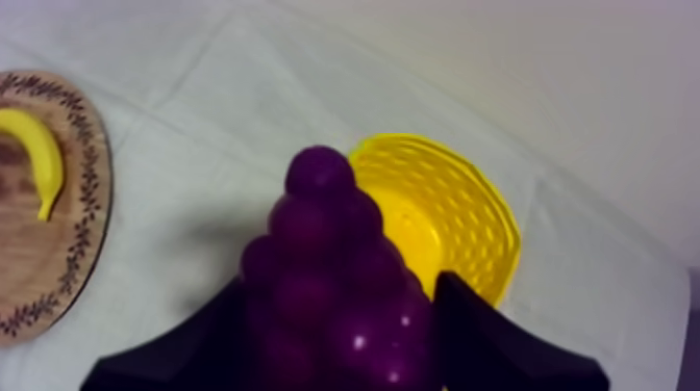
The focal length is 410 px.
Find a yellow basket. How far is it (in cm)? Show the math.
Location: (450, 228)
Endpoints: (387, 134), (501, 298)
Apparent size = sqrt((501 - 387)**2 + (298 - 134)**2) = 200 px
True size ~ 18.0 cm
Distance = focal length * true size / apparent size = 410 * 18.0 / 200 = 36.9 cm
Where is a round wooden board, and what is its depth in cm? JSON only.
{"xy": [49, 250], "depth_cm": 30.7}
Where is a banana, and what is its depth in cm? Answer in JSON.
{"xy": [20, 124], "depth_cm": 30.9}
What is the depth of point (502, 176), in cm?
48.3
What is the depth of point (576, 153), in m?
0.49
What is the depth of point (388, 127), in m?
0.45
